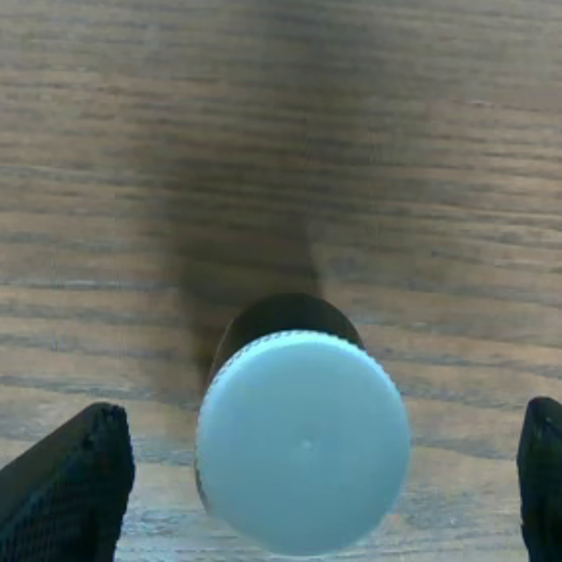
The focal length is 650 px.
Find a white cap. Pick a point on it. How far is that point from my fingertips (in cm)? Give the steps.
Where the fingertips would meet: at (303, 434), depth ~ 9.5 cm
White cap: at (301, 442), depth ~ 8.6 cm
Forward = object depth - fingertip depth = 8.6 - 9.5 = -0.9 cm
Right of the fingertips ~ 0.0 cm
Down from the fingertips ~ -0.2 cm
Straight-line distance = sqrt(forward**2 + right**2 + down**2) = sqrt((-0.9)**2 + 0.0**2 + (-0.2)**2) = 0.9 cm
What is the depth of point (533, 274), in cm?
21.1
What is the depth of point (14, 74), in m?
0.209
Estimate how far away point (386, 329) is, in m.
0.201
